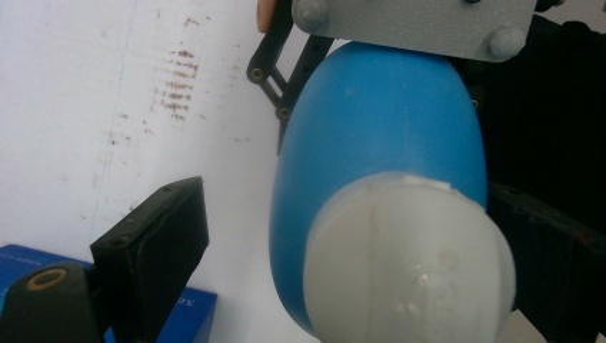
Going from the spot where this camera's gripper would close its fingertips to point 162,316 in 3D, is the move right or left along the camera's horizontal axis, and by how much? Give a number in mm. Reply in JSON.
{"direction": "left", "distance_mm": 50}

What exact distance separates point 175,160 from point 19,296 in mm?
291

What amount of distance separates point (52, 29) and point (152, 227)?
0.366 meters

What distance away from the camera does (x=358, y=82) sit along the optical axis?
8.1cm

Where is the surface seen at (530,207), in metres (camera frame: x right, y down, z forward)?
(0.064, 0.010, 0.087)

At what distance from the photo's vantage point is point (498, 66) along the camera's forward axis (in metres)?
0.404

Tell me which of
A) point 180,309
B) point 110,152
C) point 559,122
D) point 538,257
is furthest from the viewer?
point 559,122

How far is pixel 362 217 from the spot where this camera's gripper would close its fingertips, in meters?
0.063

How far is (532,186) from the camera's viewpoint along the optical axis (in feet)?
1.285

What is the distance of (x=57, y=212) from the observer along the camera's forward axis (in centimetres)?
35.1

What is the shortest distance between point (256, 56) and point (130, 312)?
0.326 ft

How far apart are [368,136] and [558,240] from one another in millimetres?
55

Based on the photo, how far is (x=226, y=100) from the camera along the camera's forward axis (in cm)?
33.3

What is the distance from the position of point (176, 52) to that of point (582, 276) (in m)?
0.358

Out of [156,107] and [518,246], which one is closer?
[518,246]

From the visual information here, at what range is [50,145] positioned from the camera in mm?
341

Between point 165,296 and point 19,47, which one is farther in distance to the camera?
point 19,47

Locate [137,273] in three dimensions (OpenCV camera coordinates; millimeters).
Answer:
(-41, 25, 77)

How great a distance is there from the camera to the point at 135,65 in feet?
1.080

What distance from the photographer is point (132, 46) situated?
327 mm

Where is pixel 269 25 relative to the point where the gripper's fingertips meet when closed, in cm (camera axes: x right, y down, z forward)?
(-2.2, -6.2, 0.0)

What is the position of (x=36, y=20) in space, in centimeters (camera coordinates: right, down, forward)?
(-28.0, -15.9, 32.4)

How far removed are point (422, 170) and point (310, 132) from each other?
30 millimetres

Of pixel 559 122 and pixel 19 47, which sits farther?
pixel 559 122

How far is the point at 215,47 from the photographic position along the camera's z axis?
0.326 m

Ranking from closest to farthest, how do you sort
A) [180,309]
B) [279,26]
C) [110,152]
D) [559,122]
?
[279,26], [180,309], [110,152], [559,122]

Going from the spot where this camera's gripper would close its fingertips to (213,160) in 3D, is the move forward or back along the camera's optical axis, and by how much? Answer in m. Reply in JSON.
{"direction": "forward", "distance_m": 0.229}
